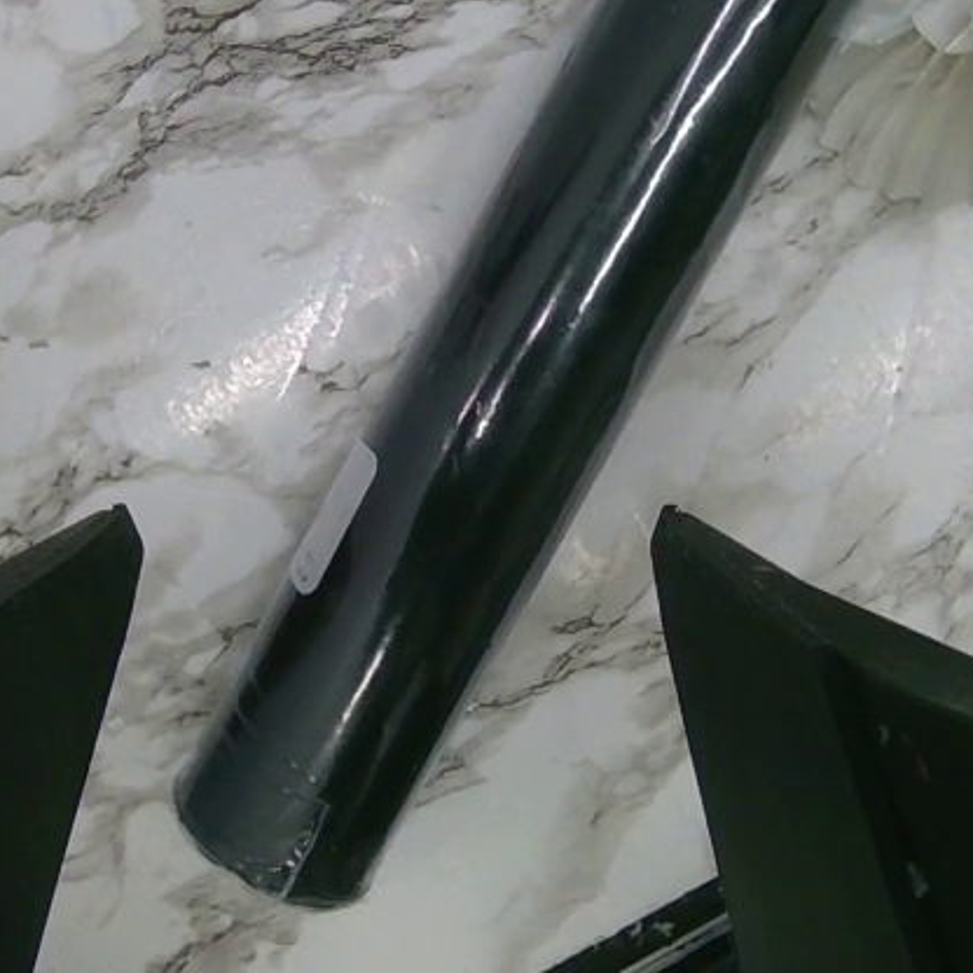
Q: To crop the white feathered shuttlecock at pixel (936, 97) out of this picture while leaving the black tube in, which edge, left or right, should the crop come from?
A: right
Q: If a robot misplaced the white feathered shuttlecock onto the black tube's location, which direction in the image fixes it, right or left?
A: right
